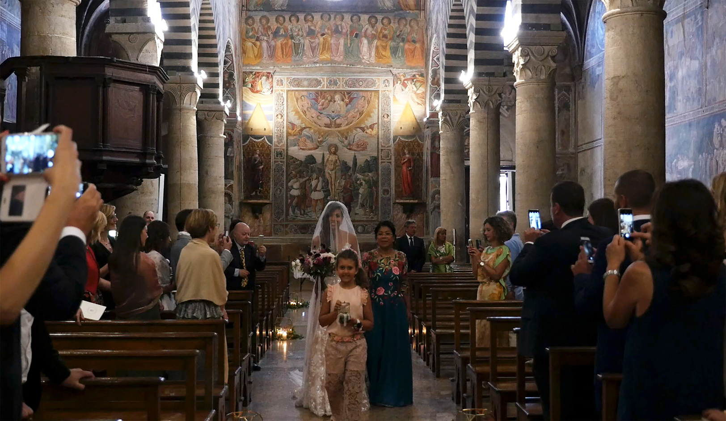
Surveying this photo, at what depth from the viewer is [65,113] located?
8.13 meters

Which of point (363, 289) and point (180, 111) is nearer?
point (363, 289)

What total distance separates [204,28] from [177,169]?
13.2 ft

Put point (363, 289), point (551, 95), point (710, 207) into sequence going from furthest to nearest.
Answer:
1. point (551, 95)
2. point (363, 289)
3. point (710, 207)

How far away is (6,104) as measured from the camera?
16094 mm

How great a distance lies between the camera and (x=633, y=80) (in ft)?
24.1

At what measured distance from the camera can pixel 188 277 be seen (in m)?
5.64

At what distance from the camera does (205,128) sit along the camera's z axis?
2033cm

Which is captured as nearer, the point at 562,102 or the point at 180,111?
the point at 180,111

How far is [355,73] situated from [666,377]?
22259mm

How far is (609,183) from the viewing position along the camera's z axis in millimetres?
7438

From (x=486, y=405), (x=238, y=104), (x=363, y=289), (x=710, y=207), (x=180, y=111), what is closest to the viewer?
(x=710, y=207)

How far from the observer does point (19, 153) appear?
1.88m

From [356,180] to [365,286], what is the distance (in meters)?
18.7

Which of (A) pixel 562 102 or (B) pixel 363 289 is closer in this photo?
(B) pixel 363 289

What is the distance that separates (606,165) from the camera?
7.52 m

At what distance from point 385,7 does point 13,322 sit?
23.7 metres

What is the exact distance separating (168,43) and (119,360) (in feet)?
42.1

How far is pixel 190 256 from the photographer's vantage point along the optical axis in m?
5.59

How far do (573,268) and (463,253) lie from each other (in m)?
16.3

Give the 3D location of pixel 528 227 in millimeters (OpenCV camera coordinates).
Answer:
(2442, 247, 11469)

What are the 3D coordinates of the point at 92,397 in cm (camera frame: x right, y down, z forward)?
(-136, 94, 392)

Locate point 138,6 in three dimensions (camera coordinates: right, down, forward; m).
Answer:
(-3.38, -3.08, 11.70)
